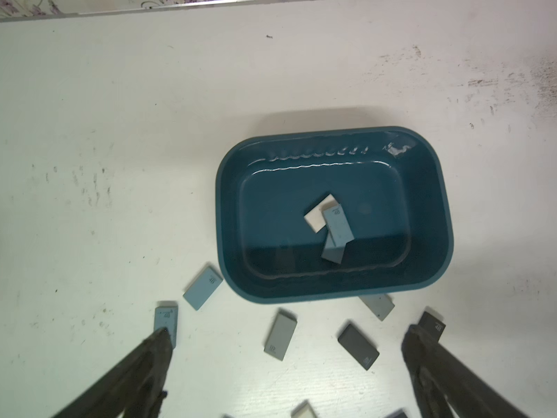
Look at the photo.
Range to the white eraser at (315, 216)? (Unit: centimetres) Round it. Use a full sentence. The white eraser at (315, 216) lies at roughly 29 centimetres from the camera.
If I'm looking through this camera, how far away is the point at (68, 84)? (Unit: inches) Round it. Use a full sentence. The point at (68, 84) appears at a camera distance of 14 inches.
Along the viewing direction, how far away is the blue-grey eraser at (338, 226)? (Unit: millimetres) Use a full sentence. The depth of the blue-grey eraser at (338, 226) is 282 millimetres.
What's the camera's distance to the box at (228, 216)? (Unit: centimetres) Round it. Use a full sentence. The box at (228, 216) sits 26 centimetres from the camera.
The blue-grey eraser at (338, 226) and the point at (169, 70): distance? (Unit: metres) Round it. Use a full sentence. The point at (169, 70) lies at a distance from the blue-grey eraser at (338, 226) of about 0.32 metres.
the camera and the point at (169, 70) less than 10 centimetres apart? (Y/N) N
